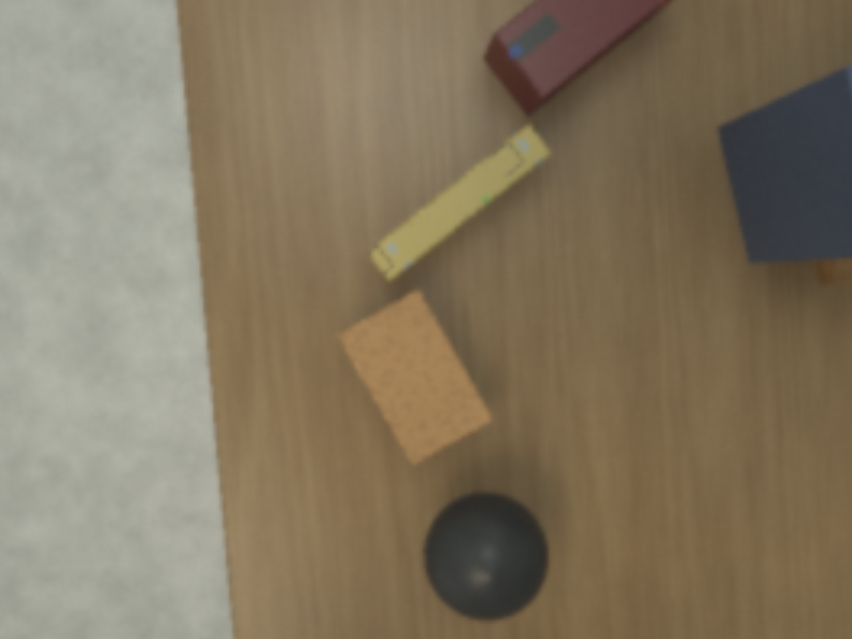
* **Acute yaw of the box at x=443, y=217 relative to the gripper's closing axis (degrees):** 37°
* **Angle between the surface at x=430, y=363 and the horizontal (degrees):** 0°
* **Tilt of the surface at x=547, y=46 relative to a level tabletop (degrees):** 0°
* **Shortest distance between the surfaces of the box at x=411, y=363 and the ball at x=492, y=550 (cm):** 2 cm
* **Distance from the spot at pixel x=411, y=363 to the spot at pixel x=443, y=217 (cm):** 5 cm
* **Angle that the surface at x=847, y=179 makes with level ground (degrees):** 90°
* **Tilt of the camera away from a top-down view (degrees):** 4°
